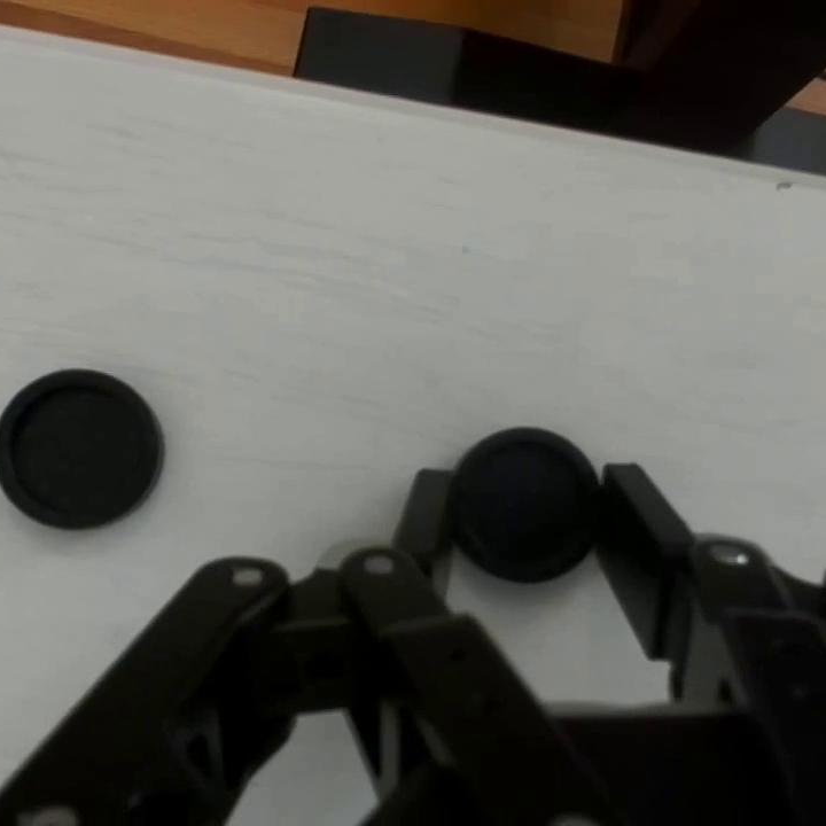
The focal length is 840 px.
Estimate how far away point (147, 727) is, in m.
0.092
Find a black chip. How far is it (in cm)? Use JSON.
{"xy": [77, 437], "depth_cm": 16.2}
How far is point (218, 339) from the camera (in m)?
0.171
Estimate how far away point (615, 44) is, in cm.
79.4
